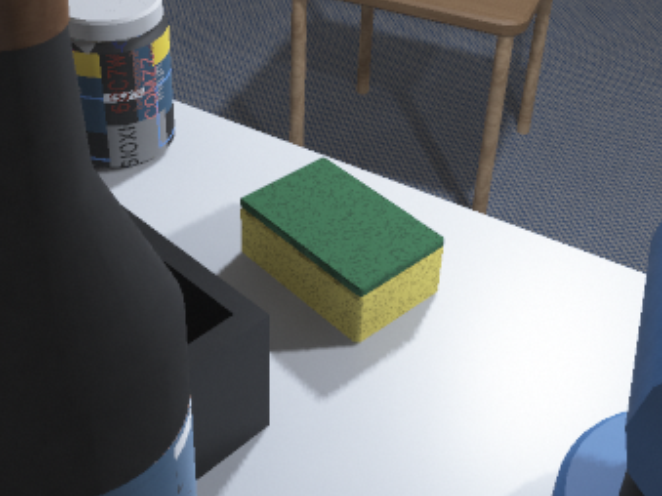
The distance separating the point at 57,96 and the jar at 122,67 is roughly 38.4 cm.
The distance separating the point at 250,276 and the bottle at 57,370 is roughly 32.6 cm.
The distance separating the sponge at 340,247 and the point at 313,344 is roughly 5.4 cm.
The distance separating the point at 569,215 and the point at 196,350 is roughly 165.5 cm.
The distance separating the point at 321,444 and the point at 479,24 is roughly 128.2 cm.
